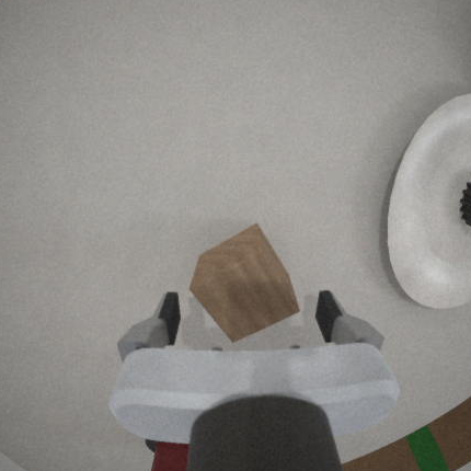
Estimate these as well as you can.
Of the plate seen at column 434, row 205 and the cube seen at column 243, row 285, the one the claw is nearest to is the cube.
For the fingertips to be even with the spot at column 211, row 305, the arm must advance 6 millimeters.
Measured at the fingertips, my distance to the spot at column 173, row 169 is 108 millimeters.
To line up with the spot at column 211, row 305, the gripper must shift left.
